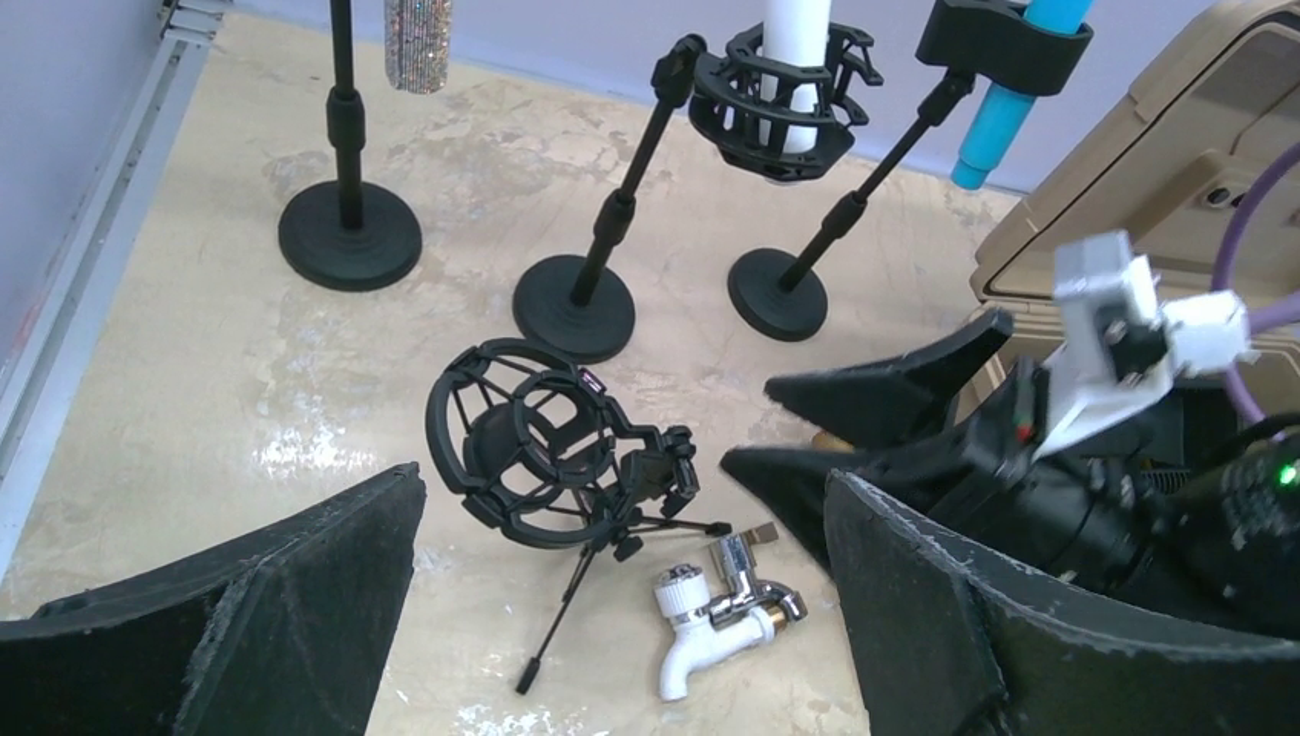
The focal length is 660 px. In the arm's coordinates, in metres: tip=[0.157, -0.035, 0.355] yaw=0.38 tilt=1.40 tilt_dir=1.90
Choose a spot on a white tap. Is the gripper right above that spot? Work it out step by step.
White tap: at (705, 644)
Spot straight below the gripper: (481, 676)
Offset right in the picture ≈ 0.151 m
Offset up in the picture ≈ 0.025 m
Picture right, in the arm's axes = (cos(yaw), sin(yaw)) = (cos(0.38), sin(0.38)) = (0.929, 0.371)
Picture up, in the arm's axes = (-sin(yaw), cos(yaw)) = (-0.371, 0.929)
Move = offset right * picture right + offset up * picture up = 0.151 * (0.929, 0.371) + 0.025 * (-0.371, 0.929) = (0.131, 0.079) m
Target = tip + move = (0.157, -0.035) + (0.131, 0.079) = (0.288, 0.044) m
Length of the move = sqrt(0.131^2 + 0.079^2) = 0.153 m
Lined up (within 0.02 m)? 0.153 >= 0.02, so no
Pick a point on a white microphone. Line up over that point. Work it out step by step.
White microphone: at (426, 39)
Spot straight below the gripper: (481, 676)
Offset right in the picture ≈ -0.099 m
Offset up in the picture ≈ 0.325 m
Picture right, in the arm's axes = (cos(yaw), sin(yaw)) = (cos(0.38), sin(0.38)) = (0.929, 0.371)
Picture up, in the arm's axes = (-sin(yaw), cos(yaw)) = (-0.371, 0.929)
Move = offset right * picture right + offset up * picture up = -0.099 * (0.929, 0.371) + 0.325 * (-0.371, 0.929) = (-0.213, 0.265) m
Target = tip + move = (0.157, -0.035) + (-0.213, 0.265) = (-0.056, 0.230) m
Length of the move = sqrt((-0.213)^2 + 0.265^2) = 0.340 m
Lined up already (within 0.02 m)? 0.340 >= 0.02, so no
